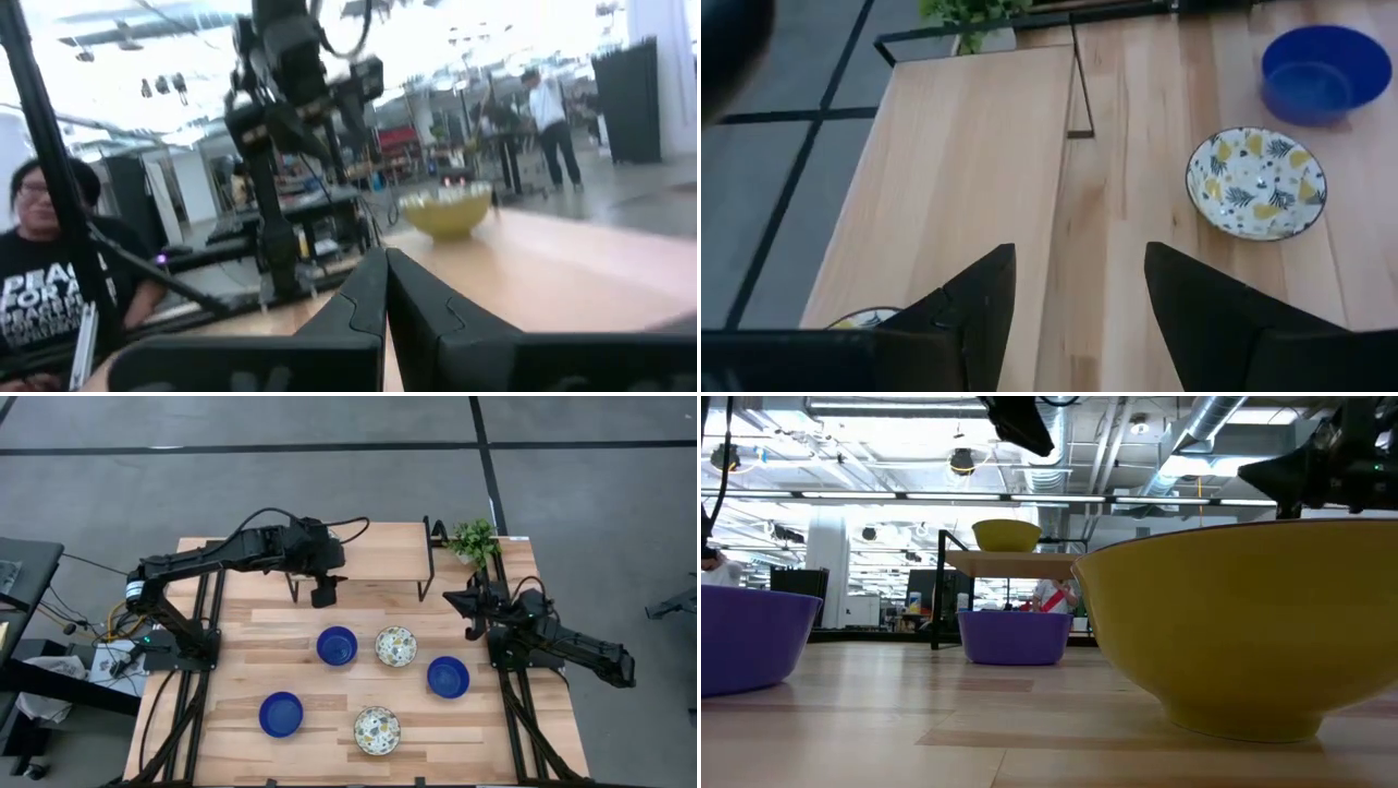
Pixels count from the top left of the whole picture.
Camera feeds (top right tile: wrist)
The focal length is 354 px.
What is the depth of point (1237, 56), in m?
0.473
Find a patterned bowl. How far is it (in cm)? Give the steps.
Location: (1255, 182)
Edge pixels: (1256, 127), (1256, 240)
Apparent size = 240 - 127 = 113 px
Actual size ≈ 11.6 cm
Distance = focal length · actual size / apparent size = 354 · 11.6 / 113 = 36.3 cm
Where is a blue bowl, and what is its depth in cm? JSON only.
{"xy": [1325, 72], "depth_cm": 42.9}
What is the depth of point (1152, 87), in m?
0.484
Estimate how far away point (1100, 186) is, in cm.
44.1
